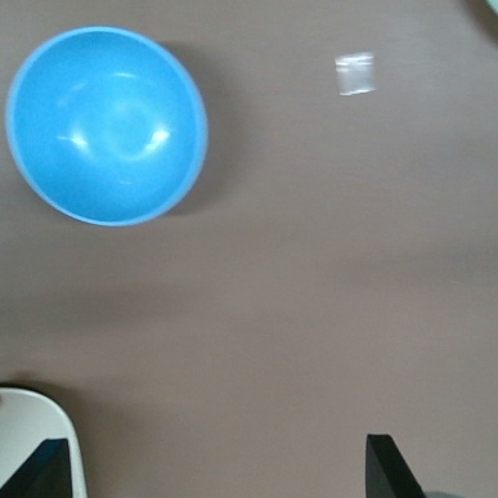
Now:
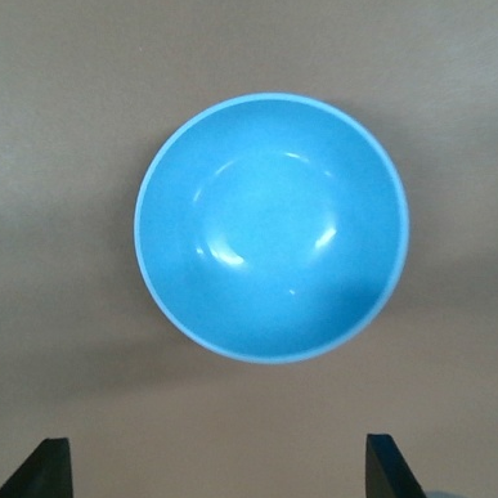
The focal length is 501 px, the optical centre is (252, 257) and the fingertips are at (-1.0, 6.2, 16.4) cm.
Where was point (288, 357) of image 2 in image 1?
[131, 220]
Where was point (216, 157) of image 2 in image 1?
[74, 76]
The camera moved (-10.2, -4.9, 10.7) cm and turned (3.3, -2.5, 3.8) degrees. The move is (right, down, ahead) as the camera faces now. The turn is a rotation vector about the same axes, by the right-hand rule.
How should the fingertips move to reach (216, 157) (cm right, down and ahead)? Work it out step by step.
Match in image 1: (74, 76)
Lens distortion: small
Without the rotation = (74, 76) rotated by (-3.3, 2.5, -3.8) degrees = (91, 121)
Parallax in x = 91 − 216 = -125 px
Pixels from centre = 91 − 252 = -161 px
Depth = (focal length × move right − pixels from centre × move ahead) ÷ parallax = (501 × (-10.2) − (-161) × 10.7) ÷ (-125) = (-5110.2 − (-1722.7)) ÷ (-125) = -3387.5 ÷ (-125) = 27.1 cm
Right of the camera = (x − centre x) × depth ÷ focal length = (216 − 252) × 27.1 ÷ 501 = -1.9 cm
Down from the camera = (y − centre y) × depth ÷ focal length = (157 − 257) × 27.1 ÷ 501 = -5.4 cm
From the fingertips = (right, down, depth) − fingertips = (-1.9, -5.4, 27.1) − (-1.0, 6.2, 16.4) = (-0.9, -11.6, 10.7) cm
Between the fingers? no
